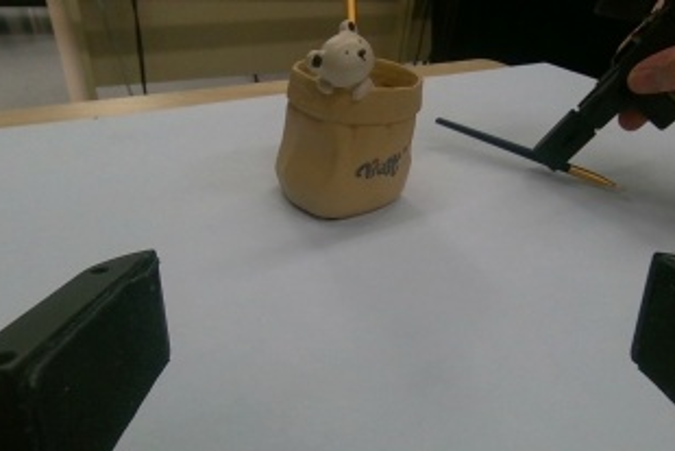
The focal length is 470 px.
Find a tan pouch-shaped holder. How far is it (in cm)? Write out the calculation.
Pixel: (345, 144)
Endpoints: (284, 128), (411, 147)
Apparent size = sqrt((411 - 284)^2 + (147 - 128)^2) = 128 px
Physical size ≈ 7.6 cm
Depth = focal length * physical size / apparent size = 470 * 7.6 / 128 = 27.9 cm
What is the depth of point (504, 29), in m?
1.387
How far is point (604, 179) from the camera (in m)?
0.357
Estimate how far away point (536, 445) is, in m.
0.175
